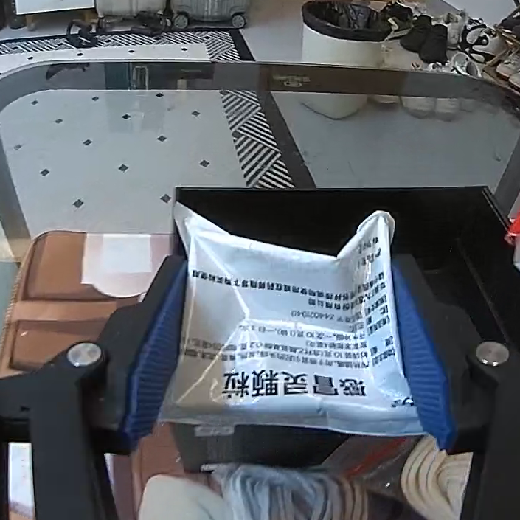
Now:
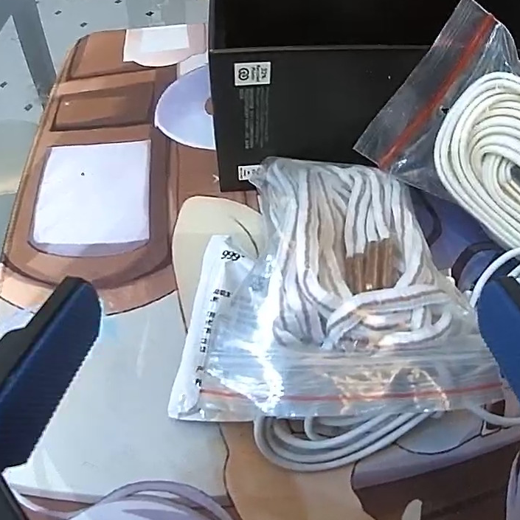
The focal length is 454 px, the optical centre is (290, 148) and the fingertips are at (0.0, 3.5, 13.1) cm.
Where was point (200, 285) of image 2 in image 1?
out of view
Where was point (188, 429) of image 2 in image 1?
out of view
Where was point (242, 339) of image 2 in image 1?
out of view
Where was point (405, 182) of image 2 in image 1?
[368, 486]
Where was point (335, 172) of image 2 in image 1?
[297, 492]
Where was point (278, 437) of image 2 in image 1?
out of view
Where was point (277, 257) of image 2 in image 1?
out of view
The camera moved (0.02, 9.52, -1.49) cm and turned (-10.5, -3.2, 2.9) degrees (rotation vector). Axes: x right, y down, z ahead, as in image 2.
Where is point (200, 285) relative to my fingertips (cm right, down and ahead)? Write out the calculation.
Same point in image 1: out of view, so can't triangulate
Depth ≈ 15.6 cm
Right of the camera ≈ -3.2 cm
Down from the camera ≈ 4.9 cm
Offset = (right, down, depth) − fingertips = (-3.2, 4.9, 15.6) − (0.0, 3.5, 13.1) = (-3.2, 1.4, 2.5) cm
Between the fingers? no
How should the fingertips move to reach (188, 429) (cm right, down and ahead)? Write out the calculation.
Same point in image 1: out of view, so can't triangulate
Depth ≈ 12.8 cm
Right of the camera ≈ -3.4 cm
Down from the camera ≈ 9.4 cm
Offset = (right, down, depth) − fingertips = (-3.4, 9.4, 12.8) − (0.0, 3.5, 13.1) = (-3.4, 5.9, -0.3) cm
Between the fingers? no
